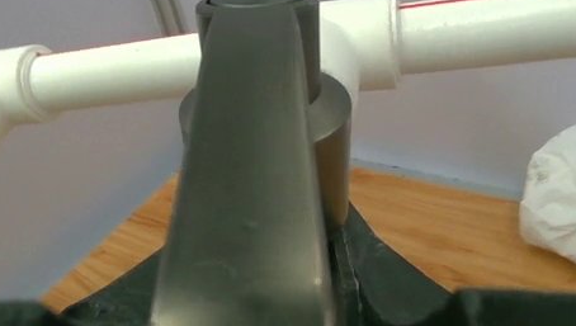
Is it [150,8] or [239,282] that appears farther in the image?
[150,8]

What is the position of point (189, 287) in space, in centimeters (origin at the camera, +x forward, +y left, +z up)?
(6.4, 1.1, -1.4)

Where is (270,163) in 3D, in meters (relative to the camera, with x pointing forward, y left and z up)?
(0.080, 0.003, 0.000)

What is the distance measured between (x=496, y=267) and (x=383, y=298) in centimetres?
54.6

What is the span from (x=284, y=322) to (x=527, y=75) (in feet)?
1.94

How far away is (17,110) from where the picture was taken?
8.60 inches

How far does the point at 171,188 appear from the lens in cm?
80.5

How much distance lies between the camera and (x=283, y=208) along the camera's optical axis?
7.3 cm

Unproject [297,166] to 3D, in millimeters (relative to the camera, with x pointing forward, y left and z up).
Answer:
(79, -1, 0)

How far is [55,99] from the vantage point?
0.22 m

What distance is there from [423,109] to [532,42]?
0.52 m

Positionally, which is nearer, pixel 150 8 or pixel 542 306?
pixel 542 306

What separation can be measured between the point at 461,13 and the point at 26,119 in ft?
0.57

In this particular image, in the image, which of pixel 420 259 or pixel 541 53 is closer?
pixel 541 53

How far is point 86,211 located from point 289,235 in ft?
2.52

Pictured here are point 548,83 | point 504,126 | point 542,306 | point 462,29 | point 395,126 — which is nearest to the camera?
point 542,306

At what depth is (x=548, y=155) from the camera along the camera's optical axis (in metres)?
0.53

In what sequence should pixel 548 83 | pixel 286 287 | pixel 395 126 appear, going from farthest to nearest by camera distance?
pixel 395 126
pixel 548 83
pixel 286 287

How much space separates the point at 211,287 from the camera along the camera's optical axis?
0.06m

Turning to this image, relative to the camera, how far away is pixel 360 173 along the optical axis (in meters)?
0.75

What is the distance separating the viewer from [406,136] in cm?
71.9

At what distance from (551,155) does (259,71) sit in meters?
0.50

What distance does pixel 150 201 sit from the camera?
2.581 feet
